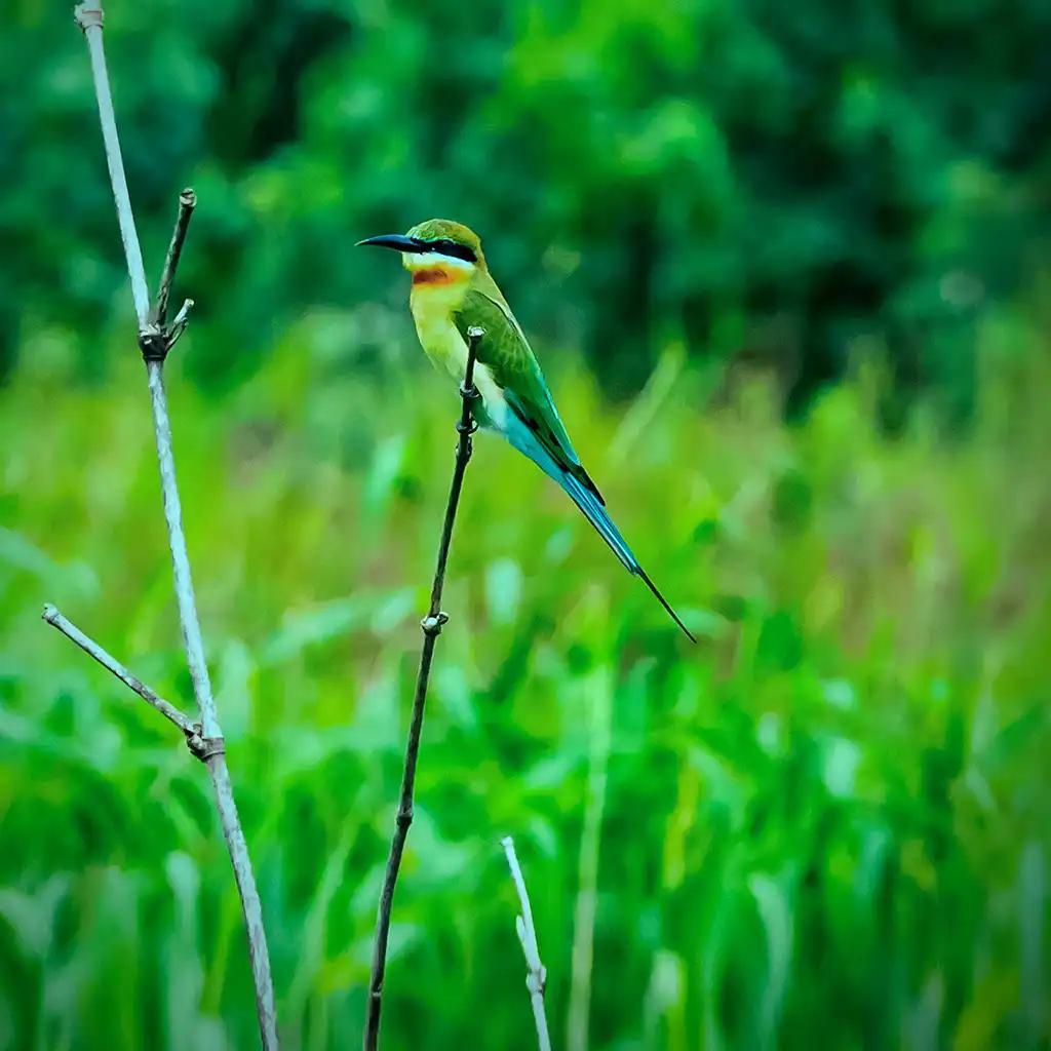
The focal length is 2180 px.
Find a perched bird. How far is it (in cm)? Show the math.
Position in the image: (497, 363)
Edge pixels: (412, 228), (693, 641)
Size in the image = √((693 − 412)² + (641 − 228)²) = 500 px
True size ≈ 25.0 cm
Distance from the camera = focal length × true size ÷ size in the image = 2180 × 25.0 ÷ 500 = 109.0 cm
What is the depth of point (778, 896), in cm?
146.1
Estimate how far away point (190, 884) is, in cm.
142.3
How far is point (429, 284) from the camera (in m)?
1.042
